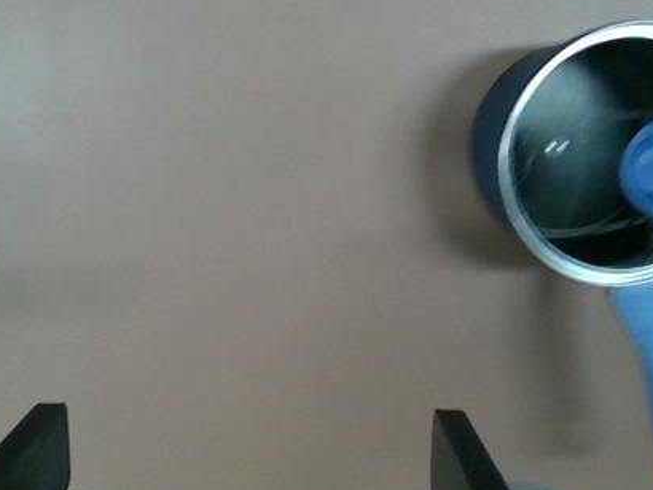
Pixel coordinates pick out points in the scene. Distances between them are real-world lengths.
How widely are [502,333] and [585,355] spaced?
7.5 centimetres

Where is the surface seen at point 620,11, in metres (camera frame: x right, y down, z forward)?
(0.227, -0.181, 0.478)

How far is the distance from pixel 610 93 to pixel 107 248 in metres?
0.412

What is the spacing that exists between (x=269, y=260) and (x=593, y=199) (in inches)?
10.29

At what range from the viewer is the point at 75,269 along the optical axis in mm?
488

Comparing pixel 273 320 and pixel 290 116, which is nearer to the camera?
pixel 290 116

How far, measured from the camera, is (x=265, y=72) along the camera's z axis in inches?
18.37

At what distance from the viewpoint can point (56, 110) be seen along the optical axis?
459 millimetres

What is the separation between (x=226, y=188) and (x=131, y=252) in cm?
9.3

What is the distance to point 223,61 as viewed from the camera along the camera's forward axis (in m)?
0.462

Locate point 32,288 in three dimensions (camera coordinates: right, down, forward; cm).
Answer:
(-23.8, 3.5, 48.8)

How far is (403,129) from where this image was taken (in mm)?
485

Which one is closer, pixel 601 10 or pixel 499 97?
pixel 499 97

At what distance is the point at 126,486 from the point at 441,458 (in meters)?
0.463

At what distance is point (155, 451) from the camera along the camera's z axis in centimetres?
52.7

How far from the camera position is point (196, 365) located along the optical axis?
0.513 m

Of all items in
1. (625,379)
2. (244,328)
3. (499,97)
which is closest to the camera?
(499,97)

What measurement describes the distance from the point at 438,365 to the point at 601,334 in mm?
140

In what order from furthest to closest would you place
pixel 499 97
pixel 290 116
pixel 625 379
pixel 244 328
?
pixel 625 379
pixel 244 328
pixel 290 116
pixel 499 97

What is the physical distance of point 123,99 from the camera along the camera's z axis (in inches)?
18.18

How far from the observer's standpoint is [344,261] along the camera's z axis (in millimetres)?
504

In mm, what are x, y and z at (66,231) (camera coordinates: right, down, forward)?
(-208, -11, 480)

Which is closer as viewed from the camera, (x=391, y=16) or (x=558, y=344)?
(x=391, y=16)
